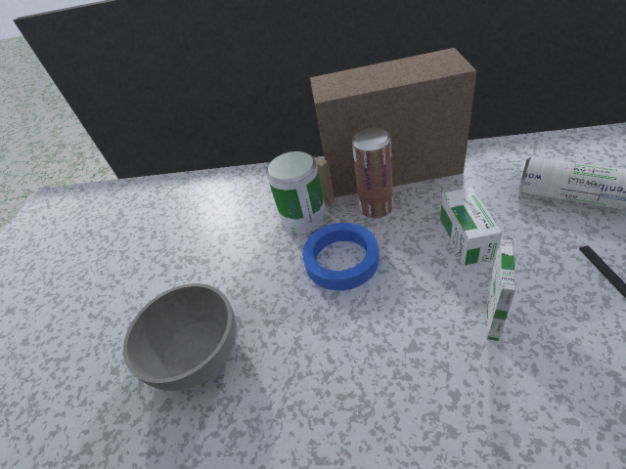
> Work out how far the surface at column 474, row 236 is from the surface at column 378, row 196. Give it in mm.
150
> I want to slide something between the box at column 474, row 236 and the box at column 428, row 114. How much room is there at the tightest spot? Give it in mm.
93
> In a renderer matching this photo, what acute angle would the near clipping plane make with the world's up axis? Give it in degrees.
45
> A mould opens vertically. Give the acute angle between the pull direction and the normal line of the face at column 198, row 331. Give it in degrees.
0
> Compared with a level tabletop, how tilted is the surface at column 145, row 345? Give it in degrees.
70
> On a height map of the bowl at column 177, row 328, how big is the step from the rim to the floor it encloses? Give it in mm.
52
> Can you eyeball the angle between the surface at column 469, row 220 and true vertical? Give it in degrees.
90
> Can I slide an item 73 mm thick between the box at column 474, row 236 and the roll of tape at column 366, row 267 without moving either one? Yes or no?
yes
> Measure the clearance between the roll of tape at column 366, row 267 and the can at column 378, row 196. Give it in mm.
37
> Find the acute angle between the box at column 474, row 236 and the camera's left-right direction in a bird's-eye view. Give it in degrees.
83
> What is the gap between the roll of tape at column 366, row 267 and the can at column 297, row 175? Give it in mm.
21
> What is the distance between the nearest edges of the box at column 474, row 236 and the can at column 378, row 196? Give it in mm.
73
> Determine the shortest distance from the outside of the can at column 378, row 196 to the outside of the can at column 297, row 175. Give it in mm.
54
